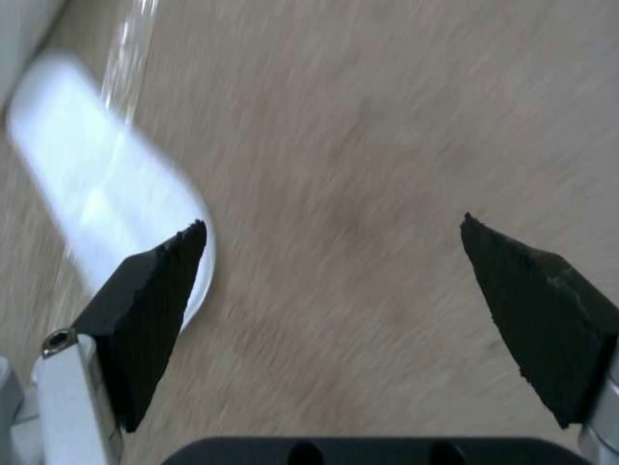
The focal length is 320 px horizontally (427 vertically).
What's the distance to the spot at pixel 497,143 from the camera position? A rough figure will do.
around 29 cm

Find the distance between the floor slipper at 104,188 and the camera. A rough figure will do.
around 29 cm

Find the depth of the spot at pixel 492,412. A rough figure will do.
around 25 cm

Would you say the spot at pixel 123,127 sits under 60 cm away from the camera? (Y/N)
Y

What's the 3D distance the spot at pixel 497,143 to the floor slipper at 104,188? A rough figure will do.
around 36 cm

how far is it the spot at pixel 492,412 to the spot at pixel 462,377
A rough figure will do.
around 3 cm

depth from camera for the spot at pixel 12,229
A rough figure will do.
around 30 cm

